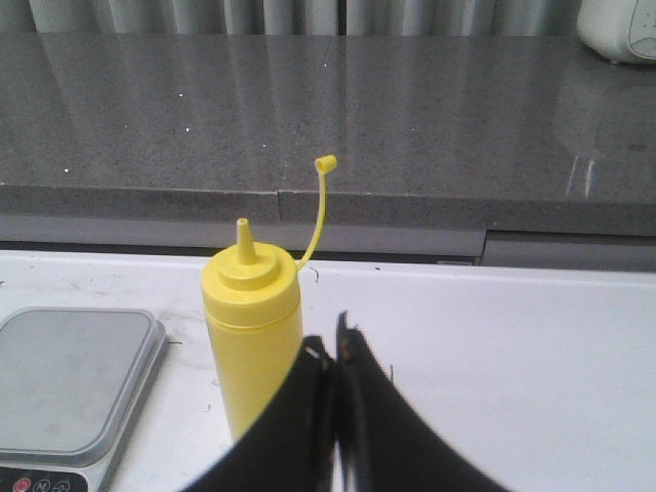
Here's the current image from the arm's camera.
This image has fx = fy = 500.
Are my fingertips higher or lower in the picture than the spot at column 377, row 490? The fingertips are higher in the picture.
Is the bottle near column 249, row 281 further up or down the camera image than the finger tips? The bottle near column 249, row 281 is further up in the camera image.
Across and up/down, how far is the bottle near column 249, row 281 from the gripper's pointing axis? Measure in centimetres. Shift 4.8 centimetres to the left and 5.9 centimetres down.
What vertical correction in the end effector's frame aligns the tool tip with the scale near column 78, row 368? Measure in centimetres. The up/down offset of the scale near column 78, row 368 from the tool axis, in the gripper's frame, is 17.6 centimetres down.
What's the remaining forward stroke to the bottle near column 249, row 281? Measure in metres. Approximately 0.169 metres.
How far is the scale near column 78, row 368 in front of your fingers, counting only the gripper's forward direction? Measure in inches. Roughly 9.8 inches.
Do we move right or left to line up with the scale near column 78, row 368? Left, as far as I can tell.
